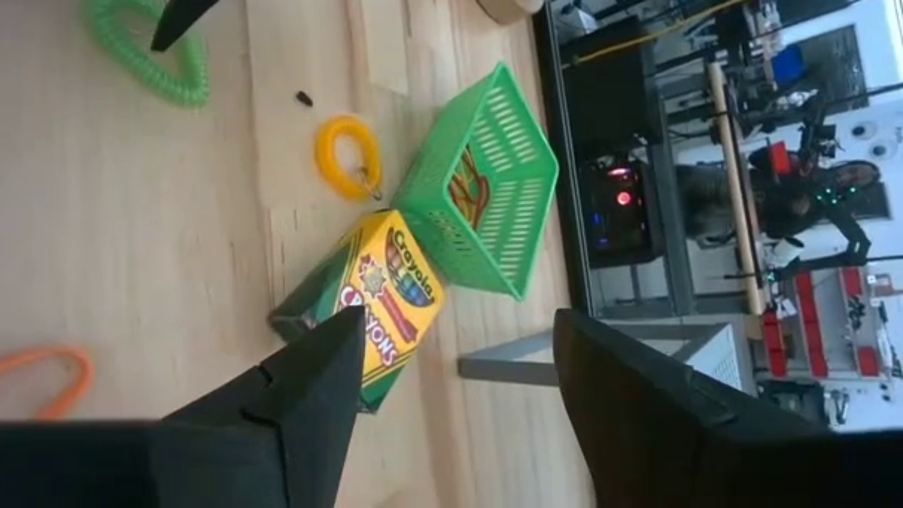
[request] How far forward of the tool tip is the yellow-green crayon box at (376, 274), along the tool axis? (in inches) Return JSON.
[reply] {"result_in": 6.1}
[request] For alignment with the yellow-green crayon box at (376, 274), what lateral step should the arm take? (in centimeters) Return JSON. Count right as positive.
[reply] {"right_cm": -3.9}
